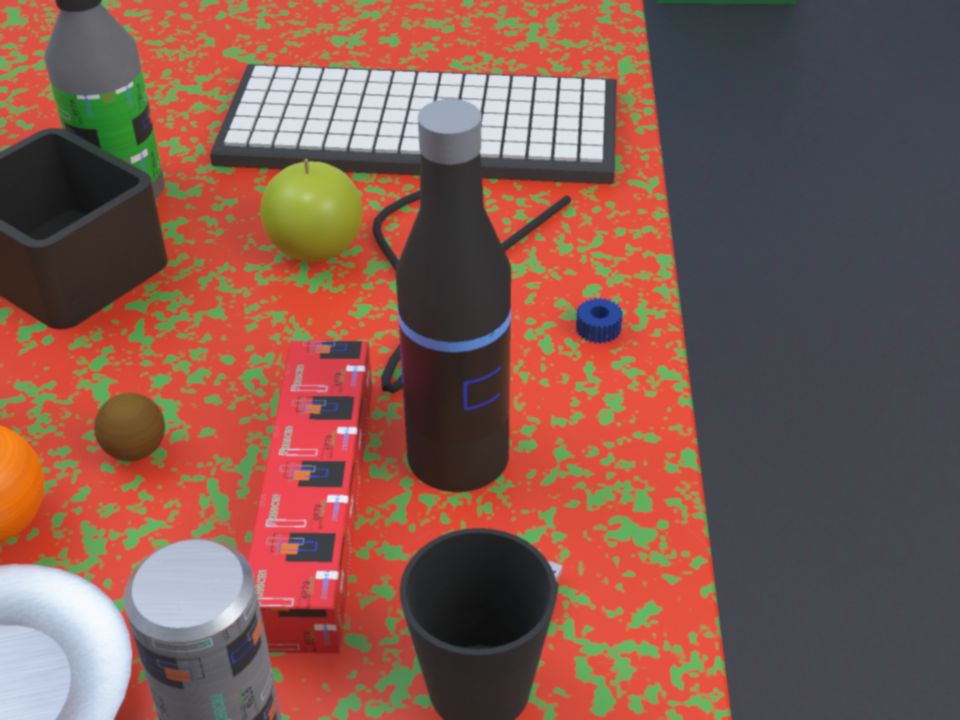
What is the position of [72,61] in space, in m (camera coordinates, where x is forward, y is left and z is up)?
(0.880, 0.269, 0.197)

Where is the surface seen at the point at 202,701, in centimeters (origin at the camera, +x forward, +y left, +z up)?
(55.7, 11.6, -14.3)

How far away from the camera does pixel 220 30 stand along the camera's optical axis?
3.782ft

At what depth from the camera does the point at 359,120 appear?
101.6cm

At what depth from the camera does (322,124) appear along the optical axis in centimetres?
101.1

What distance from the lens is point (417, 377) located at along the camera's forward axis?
708mm

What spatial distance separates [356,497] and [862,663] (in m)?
0.991

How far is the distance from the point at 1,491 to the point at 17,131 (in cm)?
43.5

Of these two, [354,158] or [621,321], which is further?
[354,158]

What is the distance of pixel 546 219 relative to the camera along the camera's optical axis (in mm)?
944

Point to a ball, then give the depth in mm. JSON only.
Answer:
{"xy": [129, 427], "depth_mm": 752}

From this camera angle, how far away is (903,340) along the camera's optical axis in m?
1.958

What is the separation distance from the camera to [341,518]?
0.694m

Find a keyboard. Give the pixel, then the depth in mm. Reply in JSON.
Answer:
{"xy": [385, 121], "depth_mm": 1014}

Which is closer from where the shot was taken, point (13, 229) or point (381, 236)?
point (13, 229)

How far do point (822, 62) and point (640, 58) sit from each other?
1.555 meters

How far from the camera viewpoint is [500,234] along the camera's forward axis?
0.936 meters

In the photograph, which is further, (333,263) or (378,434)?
(333,263)

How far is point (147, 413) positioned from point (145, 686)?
16.4 centimetres
